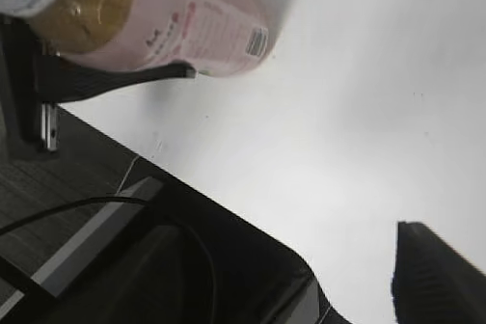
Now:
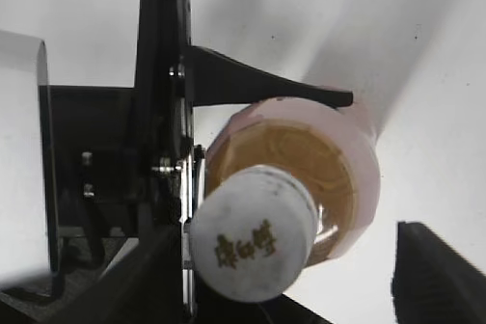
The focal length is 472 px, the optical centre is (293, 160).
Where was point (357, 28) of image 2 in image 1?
out of view
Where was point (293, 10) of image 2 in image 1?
out of view
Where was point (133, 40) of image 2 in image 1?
out of view
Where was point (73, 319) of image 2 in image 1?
on the gripper
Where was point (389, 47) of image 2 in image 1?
out of view
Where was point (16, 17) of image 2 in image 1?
out of view
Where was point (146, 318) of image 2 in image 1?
on the gripper
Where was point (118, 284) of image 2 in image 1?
on the gripper
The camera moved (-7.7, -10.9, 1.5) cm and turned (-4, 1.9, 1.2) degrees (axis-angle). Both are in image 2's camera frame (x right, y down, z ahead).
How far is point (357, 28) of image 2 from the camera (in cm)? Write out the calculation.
Match in image 1: out of view, so can't triangulate
Estimated depth ≈ 30.9 cm
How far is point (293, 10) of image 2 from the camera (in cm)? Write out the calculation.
Match in image 1: out of view, so can't triangulate
Estimated depth ≈ 31.4 cm
